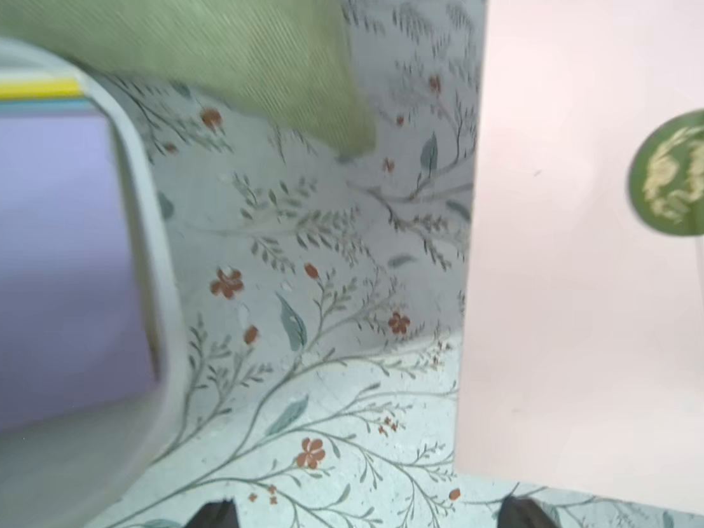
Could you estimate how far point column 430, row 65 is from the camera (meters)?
0.311

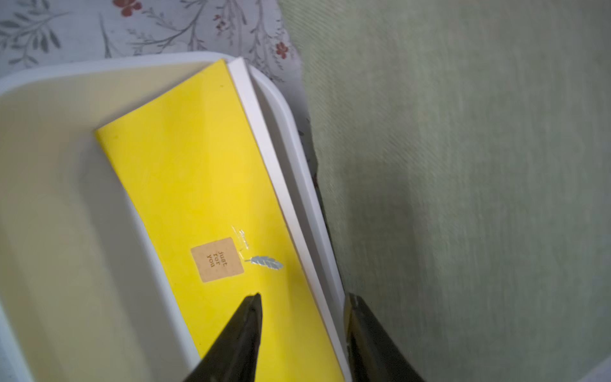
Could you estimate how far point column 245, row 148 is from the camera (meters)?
0.132

